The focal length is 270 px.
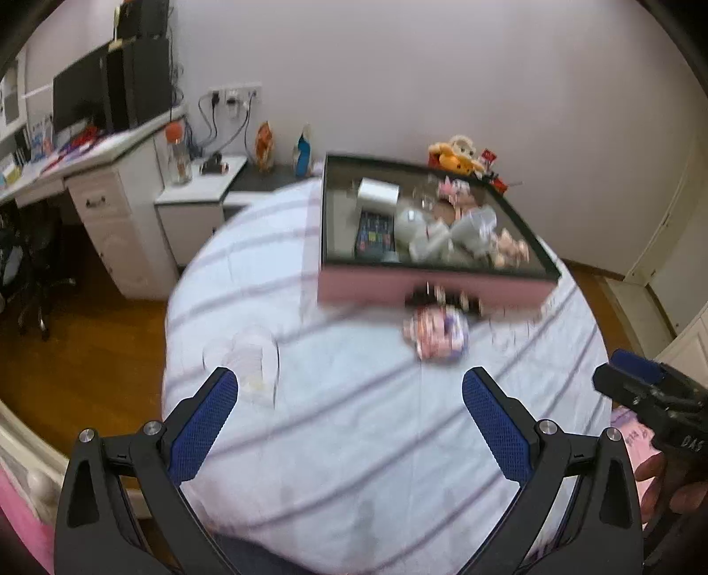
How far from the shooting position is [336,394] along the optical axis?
19.7 centimetres

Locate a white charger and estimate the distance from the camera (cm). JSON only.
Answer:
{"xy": [379, 193], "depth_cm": 32.5}

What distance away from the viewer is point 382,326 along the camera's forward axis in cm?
24.6

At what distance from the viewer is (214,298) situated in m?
0.238

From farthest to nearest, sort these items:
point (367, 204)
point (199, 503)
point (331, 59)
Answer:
point (331, 59) > point (367, 204) > point (199, 503)

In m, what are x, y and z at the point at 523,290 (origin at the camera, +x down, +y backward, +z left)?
(0.000, -0.261, -0.198)

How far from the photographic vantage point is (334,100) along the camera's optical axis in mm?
935

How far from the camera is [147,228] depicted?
812mm

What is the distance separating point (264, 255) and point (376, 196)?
0.495 feet

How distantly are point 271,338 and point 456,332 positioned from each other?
0.531 ft

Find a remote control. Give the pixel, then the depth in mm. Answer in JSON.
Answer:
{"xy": [374, 232], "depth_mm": 312}

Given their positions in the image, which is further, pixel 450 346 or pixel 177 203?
pixel 177 203

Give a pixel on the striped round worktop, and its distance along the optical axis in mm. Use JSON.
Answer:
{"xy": [354, 442], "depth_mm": 173}

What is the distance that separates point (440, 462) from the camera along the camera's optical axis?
16.7cm

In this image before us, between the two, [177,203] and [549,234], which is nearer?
[177,203]

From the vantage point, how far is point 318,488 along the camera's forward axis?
147mm

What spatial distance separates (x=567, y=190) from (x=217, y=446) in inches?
76.12

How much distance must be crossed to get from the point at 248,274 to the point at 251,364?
100 millimetres

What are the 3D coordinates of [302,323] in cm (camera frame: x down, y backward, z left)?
(2.8, -23.7, 3.9)

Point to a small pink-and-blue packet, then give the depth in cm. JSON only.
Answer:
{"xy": [436, 333], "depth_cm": 22.6}

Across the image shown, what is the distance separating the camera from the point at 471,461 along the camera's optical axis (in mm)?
166
